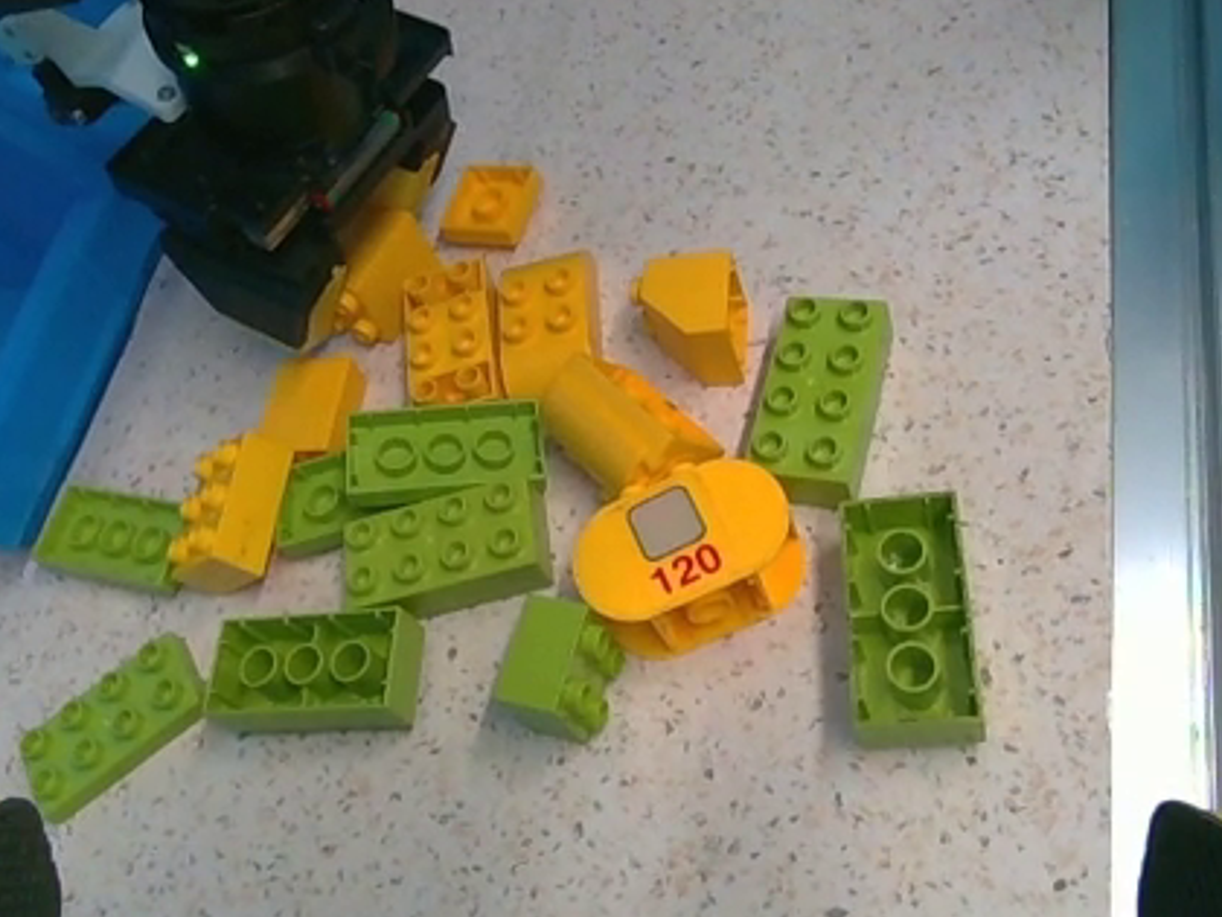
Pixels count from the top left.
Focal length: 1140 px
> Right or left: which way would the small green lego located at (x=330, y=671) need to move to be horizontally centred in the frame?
right
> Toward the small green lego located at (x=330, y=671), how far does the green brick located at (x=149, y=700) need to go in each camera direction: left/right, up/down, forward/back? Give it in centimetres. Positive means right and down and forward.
(6.6, -1.5, -2.7)
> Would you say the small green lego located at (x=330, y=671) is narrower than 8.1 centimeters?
yes
